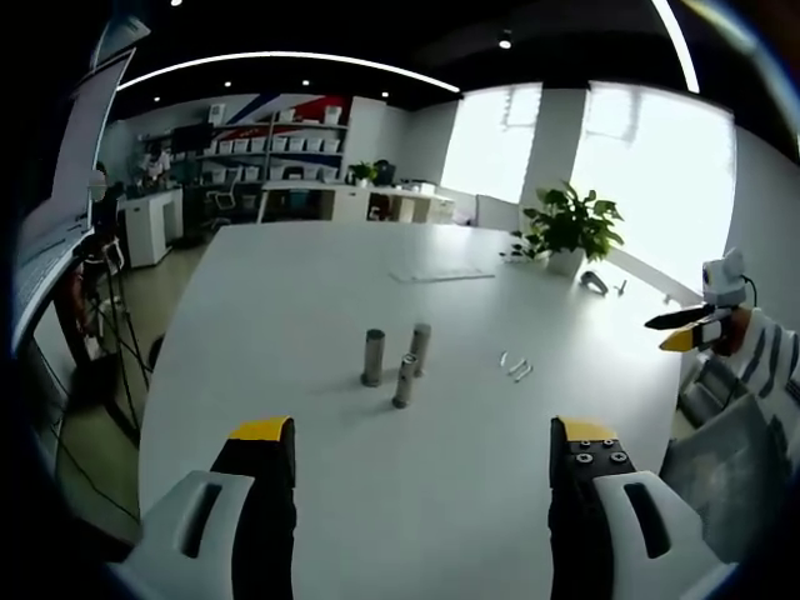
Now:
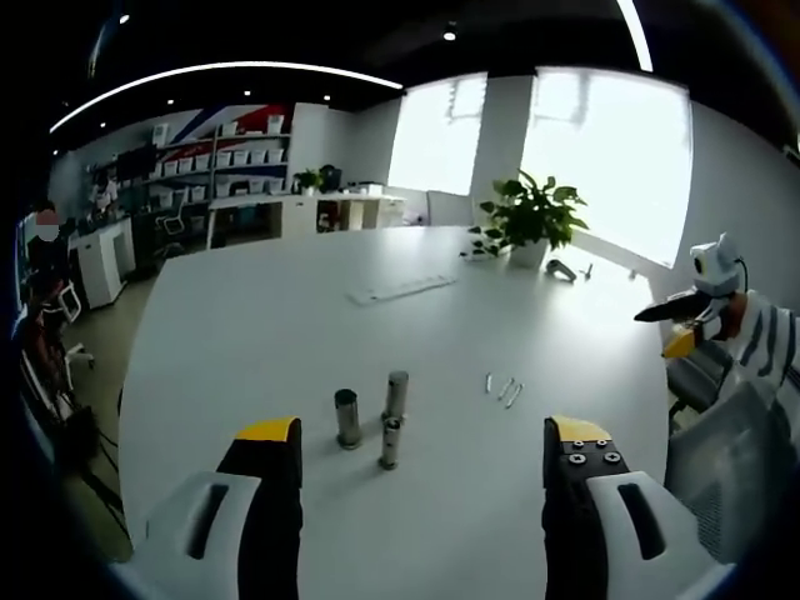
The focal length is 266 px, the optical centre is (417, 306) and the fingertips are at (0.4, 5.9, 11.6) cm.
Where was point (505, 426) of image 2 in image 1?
[511, 396]
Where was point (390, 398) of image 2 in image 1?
[414, 343]
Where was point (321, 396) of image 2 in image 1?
[351, 348]
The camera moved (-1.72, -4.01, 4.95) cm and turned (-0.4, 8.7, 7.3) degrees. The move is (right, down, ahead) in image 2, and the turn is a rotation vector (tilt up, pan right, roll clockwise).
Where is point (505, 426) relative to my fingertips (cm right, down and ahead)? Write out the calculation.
In image 1: (511, 396)
Lens distortion: too large to triangulate
Estimated depth ≈ 27.0 cm
Right of the camera ≈ 10.0 cm
Down from the camera ≈ 13.7 cm
From the fingertips = (right, down, depth) - fingertips = (10.0, 13.7, 27.0) - (0.4, 5.9, 11.6) = (9.6, 7.8, 15.4) cm
Between the fingers? no
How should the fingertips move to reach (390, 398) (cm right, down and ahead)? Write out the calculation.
In image 1: (414, 343)
Lens distortion: small
With the camera's turn undone = (414, 343) rotated by (0.4, -8.7, -7.3) degrees = (378, 344)
Parallax in y = 344 - 398 = -54 px
Pixels from centre = 344 - 306 = 38 px
Depth = (focal length × move down - pixels from centre × move ahead) / parallax = (266 × (-4.01) - 38 × 4.95) / (-54) = (-1066.66 - 188.1) / (-54) = -1254.76 / (-54) = 23.2 cm
Right of the camera ≈ -2.5 cm
Down from the camera ≈ 8.4 cm
From the fingertips = (right, down, depth) - fingertips = (-2.5, 8.4, 23.2) - (0.4, 5.9, 11.6) = (-2.9, 2.5, 11.6) cm
Between the fingers? no
